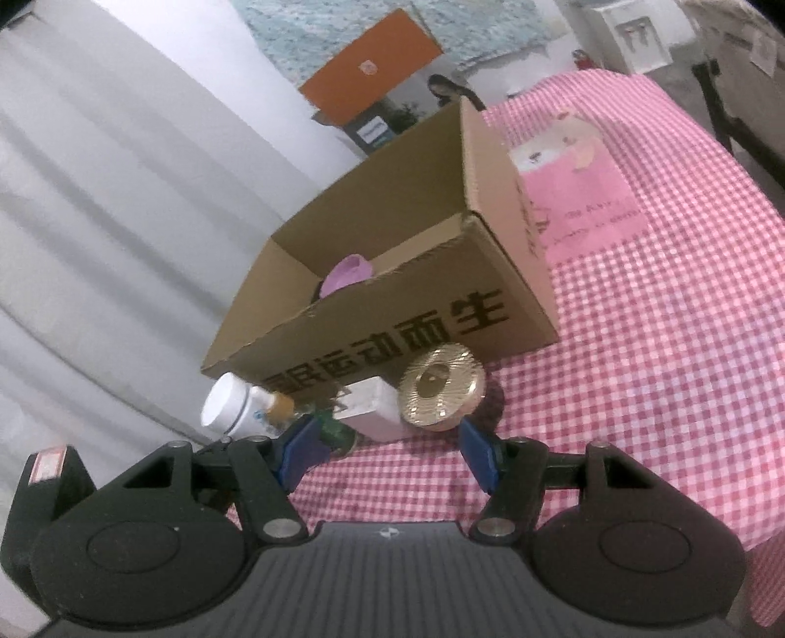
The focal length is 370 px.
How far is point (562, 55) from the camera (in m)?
1.143
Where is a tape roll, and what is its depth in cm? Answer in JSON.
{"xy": [442, 386], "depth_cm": 20.7}
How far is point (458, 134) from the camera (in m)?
0.304
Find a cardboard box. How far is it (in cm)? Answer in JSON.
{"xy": [437, 207], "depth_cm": 37.7}
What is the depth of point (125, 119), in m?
0.962
